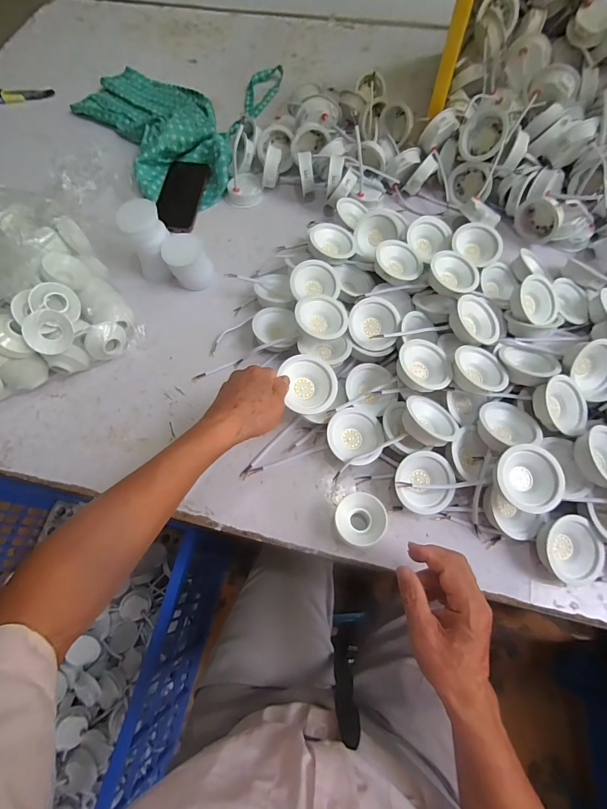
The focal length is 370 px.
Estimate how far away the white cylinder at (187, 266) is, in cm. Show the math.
Edges: (169, 233), (202, 291)
Real size ≈ 10.5 cm
Size in pixels = sqrt((202 - 169)^2 + (291 - 233)^2) = 67 px
Depth = focal length * real size / size in pixels = 370 * 10.5 / 67 = 58.0 cm
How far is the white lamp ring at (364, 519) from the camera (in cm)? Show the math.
Edges: (361, 491), (361, 548)
Real size ≈ 6.6 cm
Size in pixels = 548 - 491 = 57 px
Depth = focal length * real size / size in pixels = 370 * 6.6 / 57 = 42.8 cm
